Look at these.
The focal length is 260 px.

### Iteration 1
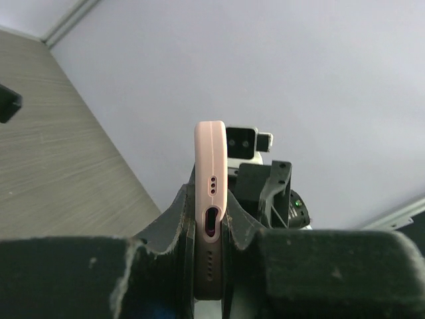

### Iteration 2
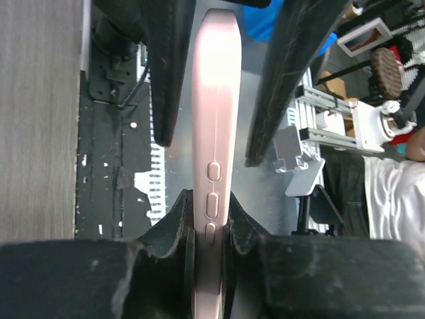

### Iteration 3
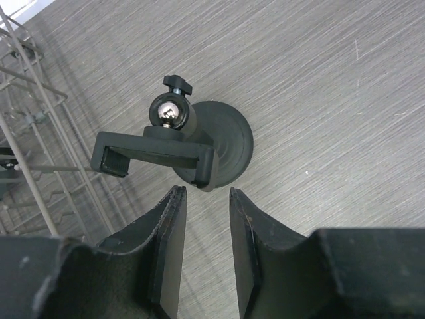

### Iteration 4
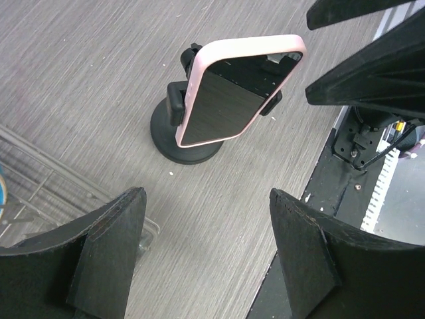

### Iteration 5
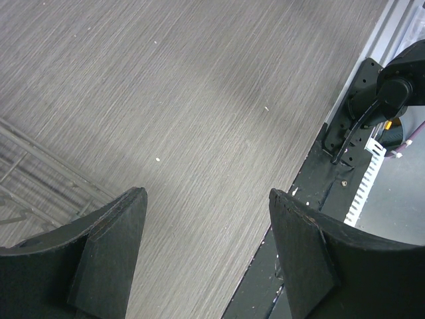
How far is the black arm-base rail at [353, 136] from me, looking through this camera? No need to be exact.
423mm
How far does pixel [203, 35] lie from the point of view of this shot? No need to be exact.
400mm
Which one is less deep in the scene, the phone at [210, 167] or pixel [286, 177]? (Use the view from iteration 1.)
the phone at [210, 167]
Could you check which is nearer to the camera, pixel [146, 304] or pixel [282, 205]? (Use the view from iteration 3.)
pixel [146, 304]
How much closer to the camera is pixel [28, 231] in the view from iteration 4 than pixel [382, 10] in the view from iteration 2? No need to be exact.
2248mm
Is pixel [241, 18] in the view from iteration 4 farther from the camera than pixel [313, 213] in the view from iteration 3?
yes
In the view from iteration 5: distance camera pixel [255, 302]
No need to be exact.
365mm
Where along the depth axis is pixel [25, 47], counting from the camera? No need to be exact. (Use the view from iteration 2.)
331mm
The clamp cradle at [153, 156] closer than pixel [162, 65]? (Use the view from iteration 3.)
yes
